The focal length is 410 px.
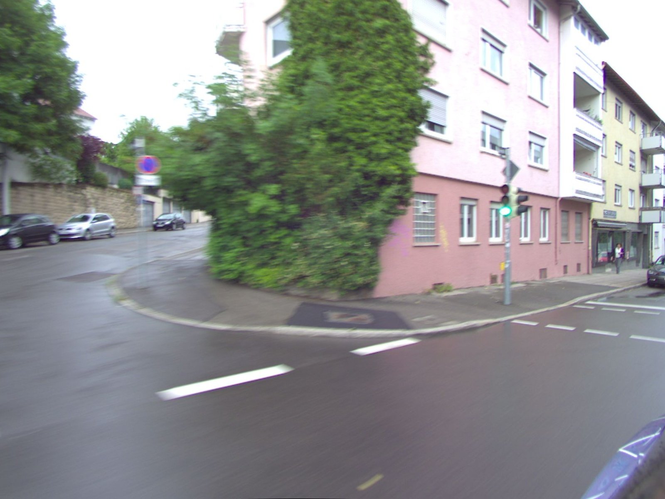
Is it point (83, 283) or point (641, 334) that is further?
point (83, 283)

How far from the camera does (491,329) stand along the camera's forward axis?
15614mm

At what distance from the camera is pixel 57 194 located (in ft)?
84.6

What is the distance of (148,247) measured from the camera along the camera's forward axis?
17.7 metres

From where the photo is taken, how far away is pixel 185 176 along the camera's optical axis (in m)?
10.2

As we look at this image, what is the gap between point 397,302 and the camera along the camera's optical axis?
10037mm

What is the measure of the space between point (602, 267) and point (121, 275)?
1025 inches

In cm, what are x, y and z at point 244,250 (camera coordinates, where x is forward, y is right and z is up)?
(1012, -219, -2)

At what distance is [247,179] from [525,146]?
11.9m

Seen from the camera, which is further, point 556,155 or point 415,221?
point 556,155

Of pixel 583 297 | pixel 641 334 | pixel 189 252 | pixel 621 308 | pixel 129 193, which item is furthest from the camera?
pixel 129 193

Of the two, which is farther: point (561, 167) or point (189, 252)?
point (561, 167)

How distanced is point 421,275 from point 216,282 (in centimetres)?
592

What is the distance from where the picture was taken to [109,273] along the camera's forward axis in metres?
11.3

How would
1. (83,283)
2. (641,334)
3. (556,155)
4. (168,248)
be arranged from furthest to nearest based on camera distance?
1. (556,155)
2. (168,248)
3. (83,283)
4. (641,334)

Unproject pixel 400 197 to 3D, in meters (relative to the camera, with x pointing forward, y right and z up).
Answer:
(11.09, 1.77, 1.33)

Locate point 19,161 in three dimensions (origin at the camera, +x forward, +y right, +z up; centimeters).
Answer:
(2410, -1939, 522)

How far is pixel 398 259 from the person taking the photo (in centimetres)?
1153

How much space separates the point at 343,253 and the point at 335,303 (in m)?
1.20

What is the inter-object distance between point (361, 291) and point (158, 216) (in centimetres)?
2788

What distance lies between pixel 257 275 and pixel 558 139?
1674 cm

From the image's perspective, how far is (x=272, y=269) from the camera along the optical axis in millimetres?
10071

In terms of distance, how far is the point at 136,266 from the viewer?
12.0 m
